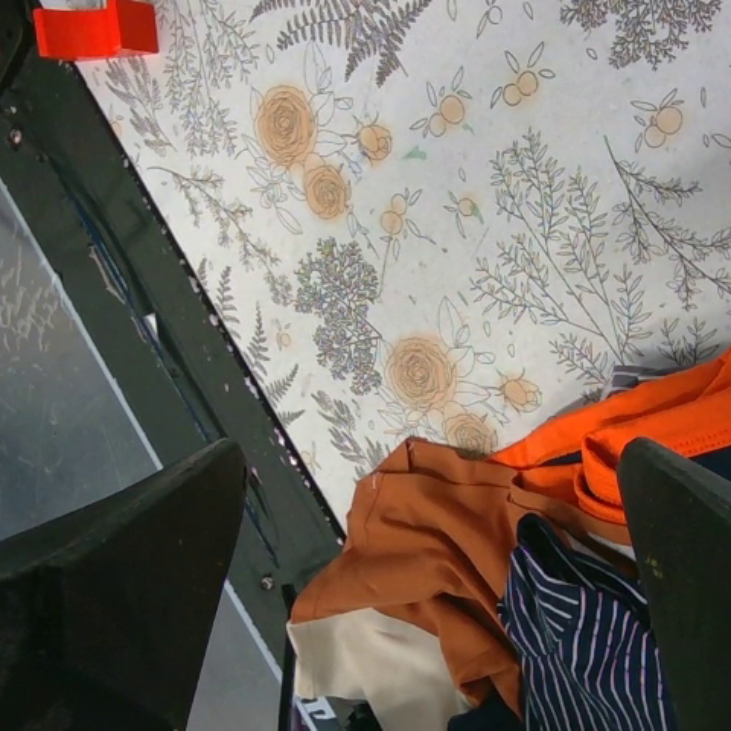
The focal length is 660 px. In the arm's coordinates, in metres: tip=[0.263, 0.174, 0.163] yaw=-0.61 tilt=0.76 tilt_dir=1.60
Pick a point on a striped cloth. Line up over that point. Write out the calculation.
Striped cloth: at (574, 609)
Going straight down, the gripper lands at: (620, 321)
Gap right in the image ≈ 0.011 m (measured parallel to the ground, though from here the point appears left of the landing spot)
Gap up in the image ≈ -0.094 m
Image right, in the arm's axes = (cos(yaw), sin(yaw)) = (cos(-0.61), sin(-0.61)) = (0.820, -0.573)
Image up, in the arm's axes = (-sin(yaw), cos(yaw)) = (0.573, 0.820)
Move = gap right × image right + gap up × image up = 0.011 × (0.820, -0.573) + (-0.094) × (0.573, 0.820) = (-0.045, -0.083) m
Target = tip + move = (0.263, 0.174) + (-0.045, -0.083) = (0.218, 0.091) m
Length of the move = √((-0.045)² + (-0.083)²) = 0.094 m
Already lined up (within 0.02 m)? 0.094 ≥ 0.02, so no
